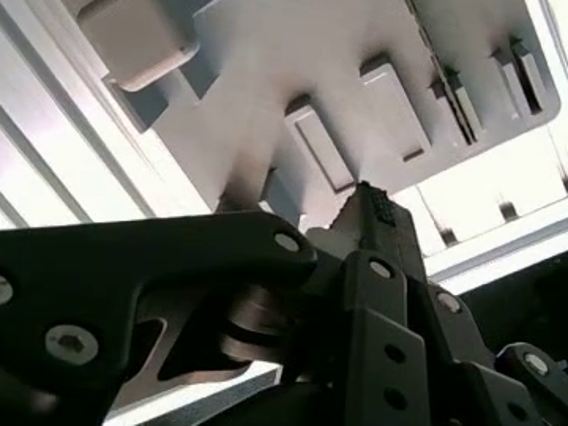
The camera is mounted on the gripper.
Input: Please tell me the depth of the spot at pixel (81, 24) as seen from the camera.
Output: The spot at pixel (81, 24) sits 207 millimeters from the camera.
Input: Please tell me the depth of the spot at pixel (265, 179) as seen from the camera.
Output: The spot at pixel (265, 179) sits 369 millimeters from the camera.
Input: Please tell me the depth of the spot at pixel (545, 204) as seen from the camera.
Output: The spot at pixel (545, 204) sits 374 millimeters from the camera.
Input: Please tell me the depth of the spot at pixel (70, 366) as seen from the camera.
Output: The spot at pixel (70, 366) sits 74 millimeters from the camera.
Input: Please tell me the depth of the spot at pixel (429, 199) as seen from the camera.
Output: The spot at pixel (429, 199) sits 380 millimeters from the camera.
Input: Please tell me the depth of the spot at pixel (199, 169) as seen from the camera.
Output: The spot at pixel (199, 169) sits 379 millimeters from the camera.
